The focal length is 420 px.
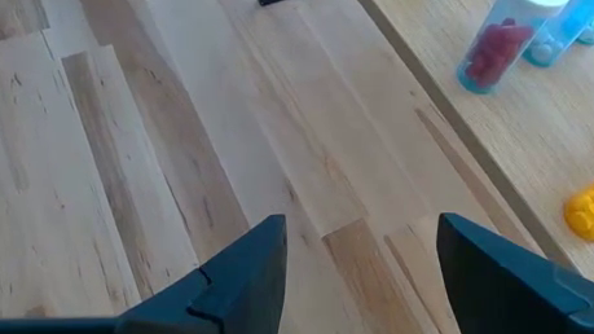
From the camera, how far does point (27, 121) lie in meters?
0.35

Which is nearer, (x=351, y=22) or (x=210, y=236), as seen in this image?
(x=210, y=236)

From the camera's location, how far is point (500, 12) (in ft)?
0.57

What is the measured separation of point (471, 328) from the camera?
8.5cm

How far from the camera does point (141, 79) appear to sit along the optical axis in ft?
1.25

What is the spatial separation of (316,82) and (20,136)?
0.25 metres

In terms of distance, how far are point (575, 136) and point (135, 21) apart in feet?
1.25

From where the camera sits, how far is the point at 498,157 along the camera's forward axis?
0.19 metres

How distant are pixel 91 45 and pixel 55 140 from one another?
0.327ft

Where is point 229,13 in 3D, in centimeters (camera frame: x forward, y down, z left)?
(42.1, -15.3, 6.6)

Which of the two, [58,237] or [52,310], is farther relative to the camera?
[58,237]

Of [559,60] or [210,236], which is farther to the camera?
[210,236]

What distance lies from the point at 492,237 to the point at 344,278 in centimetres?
23.4

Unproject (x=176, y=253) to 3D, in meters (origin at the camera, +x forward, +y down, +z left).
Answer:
(0.313, 0.062, 0.086)

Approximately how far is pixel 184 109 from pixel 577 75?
0.962ft

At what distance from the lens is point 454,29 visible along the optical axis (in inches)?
9.03

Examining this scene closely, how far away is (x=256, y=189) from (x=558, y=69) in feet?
0.74

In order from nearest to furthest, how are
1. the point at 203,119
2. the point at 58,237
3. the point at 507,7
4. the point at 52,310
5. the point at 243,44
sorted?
the point at 507,7, the point at 52,310, the point at 58,237, the point at 203,119, the point at 243,44

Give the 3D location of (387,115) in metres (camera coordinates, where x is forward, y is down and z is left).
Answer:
(0.377, -0.047, -0.084)

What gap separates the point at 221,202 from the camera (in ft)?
1.09

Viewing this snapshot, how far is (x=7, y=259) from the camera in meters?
0.31

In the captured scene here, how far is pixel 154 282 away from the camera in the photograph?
30.3cm

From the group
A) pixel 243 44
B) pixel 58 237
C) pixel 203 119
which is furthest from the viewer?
pixel 243 44
